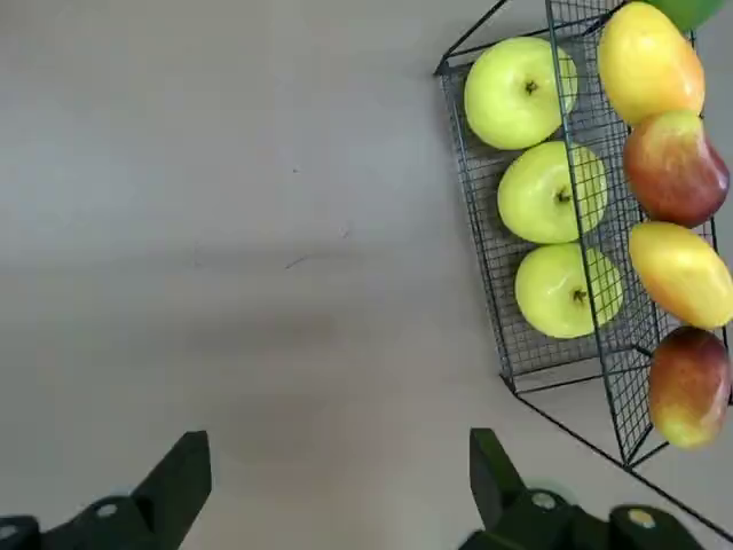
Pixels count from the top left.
gripper line to the green fruit @ [688, 20], vertical (wrist cam) (inches)	up: 9
the green fruit @ [688, 20] left/right of gripper	right
forward end effector travel left to the green fruit @ [688, 20] (inches)	7
the green apple @ [551, 285] sideways correction (inches)	right: 8
TCP to the green apple @ [551, 285] along tool axis (inches)	12
